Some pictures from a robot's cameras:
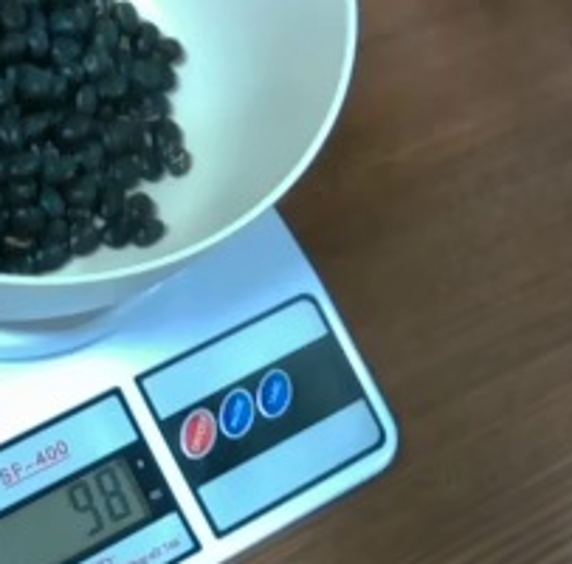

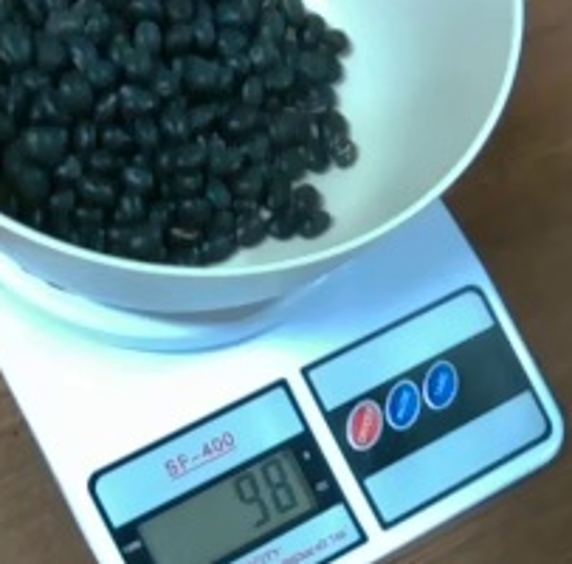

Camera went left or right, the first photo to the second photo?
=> left
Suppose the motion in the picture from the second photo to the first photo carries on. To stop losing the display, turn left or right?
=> left
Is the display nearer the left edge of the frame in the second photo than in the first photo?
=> no
